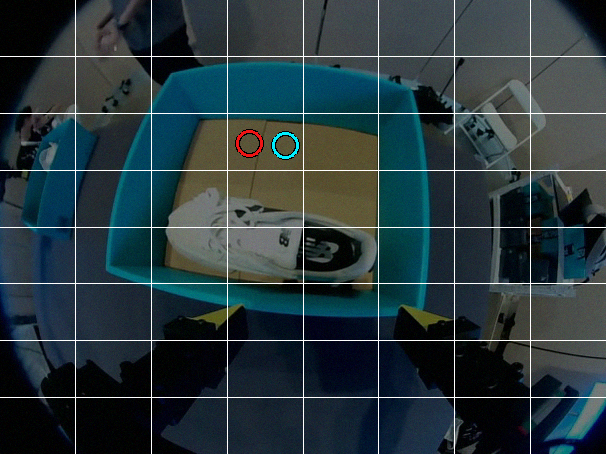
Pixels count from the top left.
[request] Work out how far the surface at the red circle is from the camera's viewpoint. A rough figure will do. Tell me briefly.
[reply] Estimated at 344 mm.
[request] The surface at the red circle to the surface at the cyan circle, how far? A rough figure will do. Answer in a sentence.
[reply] It's about 65 mm.
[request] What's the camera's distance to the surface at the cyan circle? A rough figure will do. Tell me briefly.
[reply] Around 346 mm.
